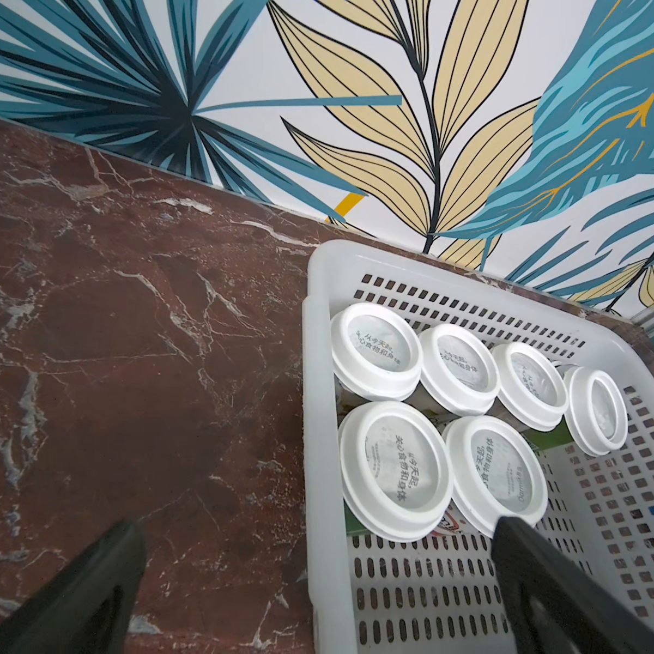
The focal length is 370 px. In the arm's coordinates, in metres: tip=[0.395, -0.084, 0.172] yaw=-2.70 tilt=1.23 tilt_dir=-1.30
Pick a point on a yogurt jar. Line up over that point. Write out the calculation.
Yogurt jar: pixel (396, 473)
Going straight down, the gripper lands at: (197, 607)
Offset right in the image ≈ 0.086 m
Offset up in the image ≈ 0.055 m
Image right, in the arm's axes = (cos(yaw), sin(yaw)) = (cos(-2.70), sin(-2.70)) = (-0.904, -0.427)
Image up, in the arm's axes = (-sin(yaw), cos(yaw)) = (0.427, -0.904)
Move = offset right × image right + offset up × image up = 0.086 × (-0.904, -0.427) + 0.055 × (0.427, -0.904) = (-0.054, -0.086) m
Goal = tip + move = (0.395, -0.084) + (-0.054, -0.086) = (0.341, -0.170) m
Length of the move = √((-0.054)² + (-0.086)²) = 0.102 m
Lined up before the move (within 0.02 m)? 0.102 ≥ 0.02, so no
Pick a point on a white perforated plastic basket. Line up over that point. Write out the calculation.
White perforated plastic basket: pixel (647, 519)
Going straight down, the gripper lands at: (197, 607)
Offset right in the image ≈ 0.352 m
Offset up in the image ≈ 0.064 m
Image right, in the arm's axes = (cos(yaw), sin(yaw)) = (cos(-2.70), sin(-2.70)) = (-0.904, -0.427)
Image up, in the arm's axes = (-sin(yaw), cos(yaw)) = (0.427, -0.904)
Move = offset right × image right + offset up × image up = 0.352 × (-0.904, -0.427) + 0.064 × (0.427, -0.904) = (-0.291, -0.208) m
Goal = tip + move = (0.395, -0.084) + (-0.291, -0.208) = (0.104, -0.292) m
Length of the move = √((-0.291)² + (-0.208)²) = 0.358 m
Lined up before the move (within 0.02 m)? 0.358 ≥ 0.02, so no
